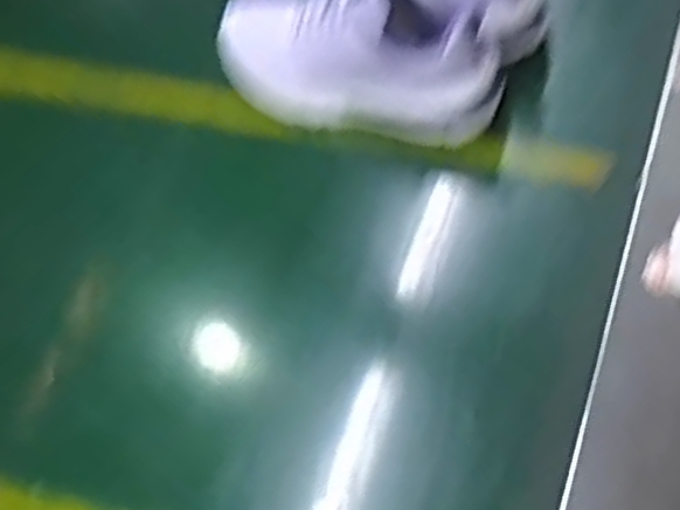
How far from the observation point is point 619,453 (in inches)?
20.53

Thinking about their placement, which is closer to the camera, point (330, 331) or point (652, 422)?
point (652, 422)

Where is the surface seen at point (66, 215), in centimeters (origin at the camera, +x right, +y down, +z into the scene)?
(-29.1, -3.7, 106.9)

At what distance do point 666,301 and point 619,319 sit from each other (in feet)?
0.116

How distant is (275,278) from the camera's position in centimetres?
117.2

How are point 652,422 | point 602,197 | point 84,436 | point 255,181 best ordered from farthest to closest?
point 255,181, point 84,436, point 602,197, point 652,422

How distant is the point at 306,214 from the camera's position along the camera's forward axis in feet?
3.826

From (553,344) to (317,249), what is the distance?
0.625 metres

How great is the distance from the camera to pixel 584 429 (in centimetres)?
53.4

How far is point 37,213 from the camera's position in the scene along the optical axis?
1.054 meters

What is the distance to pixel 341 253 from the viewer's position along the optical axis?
3.880ft

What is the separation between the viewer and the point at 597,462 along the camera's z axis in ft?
1.707

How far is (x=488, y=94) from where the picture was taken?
0.705 metres

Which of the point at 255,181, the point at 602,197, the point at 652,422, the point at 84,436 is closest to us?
the point at 652,422

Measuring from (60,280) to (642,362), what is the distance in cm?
70.5

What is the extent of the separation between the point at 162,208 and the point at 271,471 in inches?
13.17

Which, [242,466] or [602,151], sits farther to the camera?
[242,466]

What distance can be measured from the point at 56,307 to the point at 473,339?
1.889ft

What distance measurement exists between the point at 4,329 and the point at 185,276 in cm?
20.9

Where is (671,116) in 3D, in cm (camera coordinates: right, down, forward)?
(24.9, -10.5, 65.0)

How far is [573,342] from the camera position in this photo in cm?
57.5

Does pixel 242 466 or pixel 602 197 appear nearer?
pixel 602 197

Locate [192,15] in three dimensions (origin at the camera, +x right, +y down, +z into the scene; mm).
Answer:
(-129, -218, 905)
